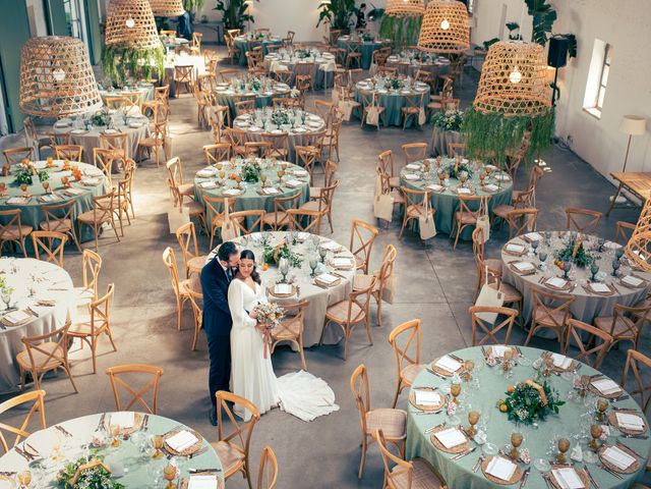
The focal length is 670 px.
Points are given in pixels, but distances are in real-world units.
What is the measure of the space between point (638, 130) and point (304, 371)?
822 centimetres

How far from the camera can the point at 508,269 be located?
893 centimetres

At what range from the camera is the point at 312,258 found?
8492mm

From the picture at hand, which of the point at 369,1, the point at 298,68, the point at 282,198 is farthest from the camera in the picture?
the point at 369,1

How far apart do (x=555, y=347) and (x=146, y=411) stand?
5.06m

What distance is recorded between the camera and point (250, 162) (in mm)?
11578

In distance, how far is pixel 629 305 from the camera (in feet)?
27.3

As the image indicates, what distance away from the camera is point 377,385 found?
25.5 ft

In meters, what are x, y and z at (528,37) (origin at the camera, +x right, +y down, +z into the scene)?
(5.63, -5.75, 18.64)

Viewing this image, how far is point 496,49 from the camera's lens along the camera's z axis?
6.54 meters

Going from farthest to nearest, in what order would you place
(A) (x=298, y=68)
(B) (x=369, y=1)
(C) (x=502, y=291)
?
(B) (x=369, y=1) > (A) (x=298, y=68) > (C) (x=502, y=291)

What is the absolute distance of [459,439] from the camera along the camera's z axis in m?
5.71

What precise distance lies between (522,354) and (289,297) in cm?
269

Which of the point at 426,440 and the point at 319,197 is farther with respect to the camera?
the point at 319,197

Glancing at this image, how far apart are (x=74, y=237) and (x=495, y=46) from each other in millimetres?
7057

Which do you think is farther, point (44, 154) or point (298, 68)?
point (298, 68)

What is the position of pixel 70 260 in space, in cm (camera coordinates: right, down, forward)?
(-394, 24, 1038)

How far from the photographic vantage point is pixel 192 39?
80.2 feet

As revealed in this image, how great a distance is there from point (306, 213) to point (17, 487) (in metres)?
5.68

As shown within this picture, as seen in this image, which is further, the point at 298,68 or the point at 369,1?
the point at 369,1

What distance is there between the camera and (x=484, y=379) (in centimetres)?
644

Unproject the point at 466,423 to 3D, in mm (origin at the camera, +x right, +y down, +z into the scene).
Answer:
(1239, 1570, 5906)

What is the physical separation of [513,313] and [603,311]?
1.68 meters
